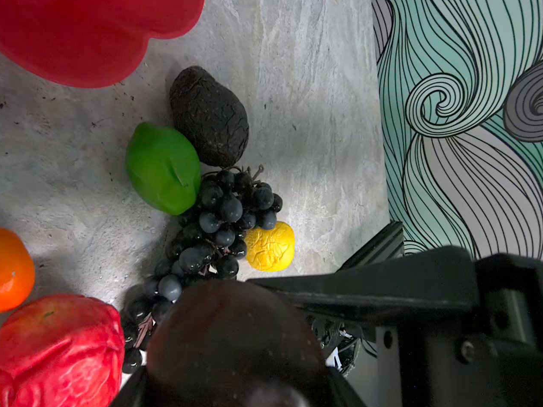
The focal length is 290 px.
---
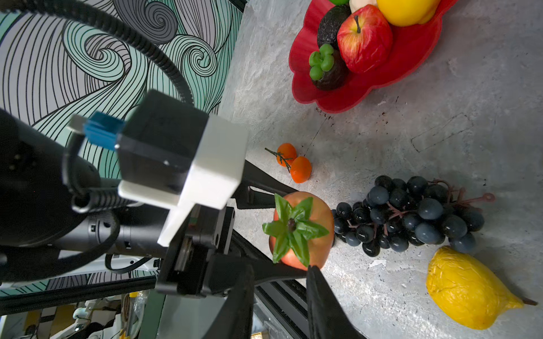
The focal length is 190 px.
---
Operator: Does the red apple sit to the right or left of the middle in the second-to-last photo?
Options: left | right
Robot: left
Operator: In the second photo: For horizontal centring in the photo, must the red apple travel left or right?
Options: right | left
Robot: left
